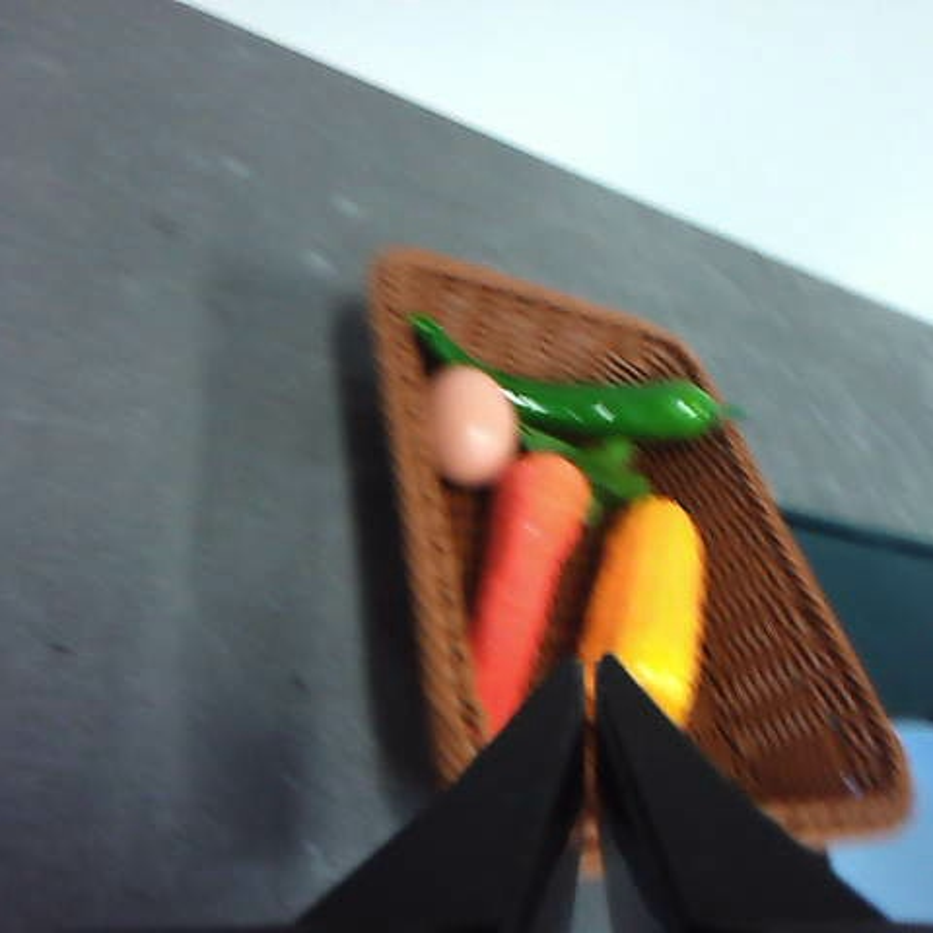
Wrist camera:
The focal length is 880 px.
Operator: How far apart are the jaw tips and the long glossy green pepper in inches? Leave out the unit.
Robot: 13.3
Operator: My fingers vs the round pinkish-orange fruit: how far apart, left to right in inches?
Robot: 2.1 to the left
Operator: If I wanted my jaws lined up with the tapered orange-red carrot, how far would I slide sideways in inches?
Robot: 1.1 to the left
